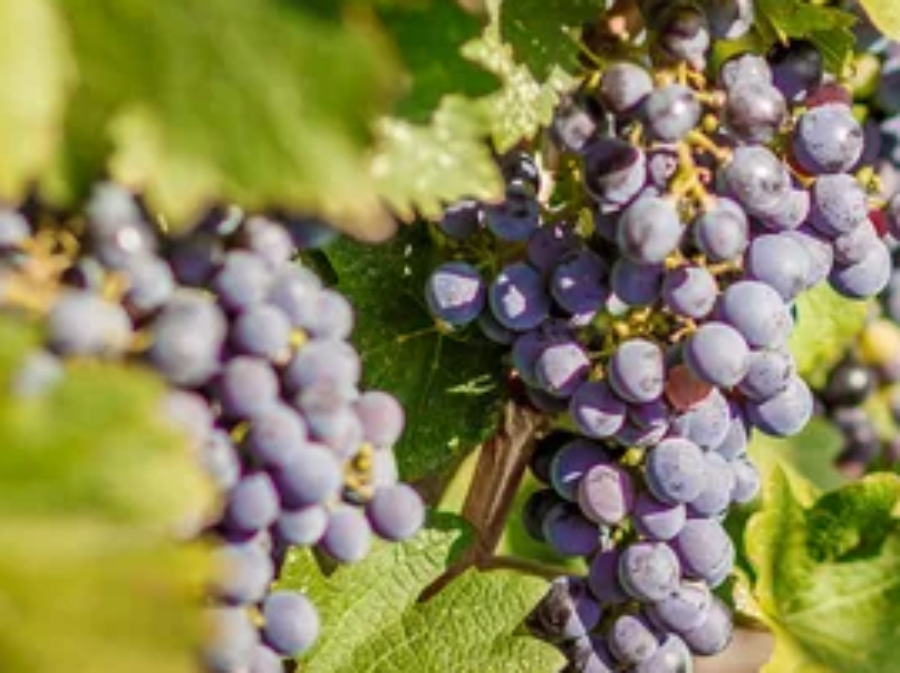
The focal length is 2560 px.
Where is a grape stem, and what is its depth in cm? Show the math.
Position in the image: (496, 487)
Edge pixels: (426, 597), (526, 406)
Apparent size = sqrt((526 - 426)^2 + (597 - 406)^2) = 216 px
Actual size: about 4.2 cm
Distance = focal length * actual size / apparent size = 2560 * 4.2 / 216 = 49.8 cm
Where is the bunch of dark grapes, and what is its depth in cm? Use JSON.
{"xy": [272, 507], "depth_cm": 42.5}
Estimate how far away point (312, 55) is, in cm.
39.2
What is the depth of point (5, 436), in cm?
37.9
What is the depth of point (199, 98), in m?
0.388
